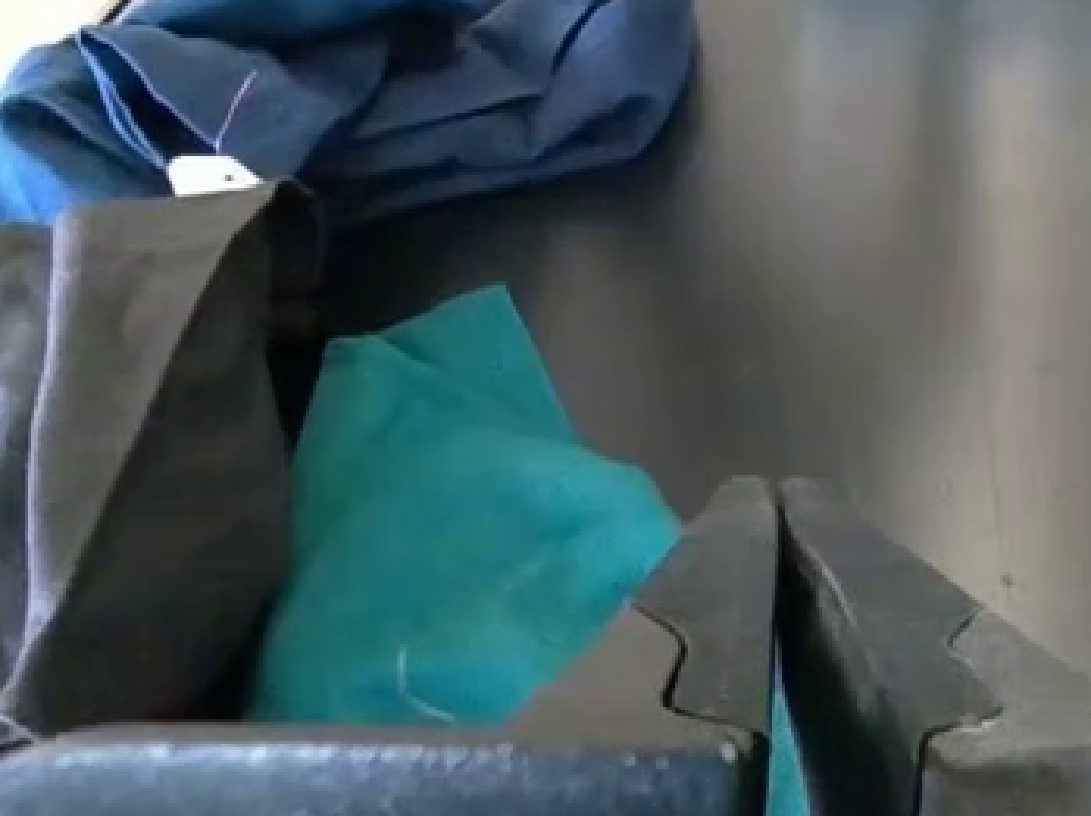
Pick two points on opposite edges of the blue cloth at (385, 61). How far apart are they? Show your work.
Real size ≈ 21.6 cm
Endpoints: (10, 76), (691, 49)
Size in the image = √((691 - 10)² + (76 - 49)²) = 682 px
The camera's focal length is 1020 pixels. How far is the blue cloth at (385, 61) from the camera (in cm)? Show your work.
Distance = focal length · real size / size in the image = 1020 · 21.6 / 682 = 32.3 cm
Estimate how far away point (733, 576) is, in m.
0.079
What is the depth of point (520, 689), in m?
0.208
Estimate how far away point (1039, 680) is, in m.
0.063
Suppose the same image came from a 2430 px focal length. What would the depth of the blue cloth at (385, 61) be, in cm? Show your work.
Distance = focal length · real size / size in the image = 2430 · 21.6 / 682 = 77.0 cm
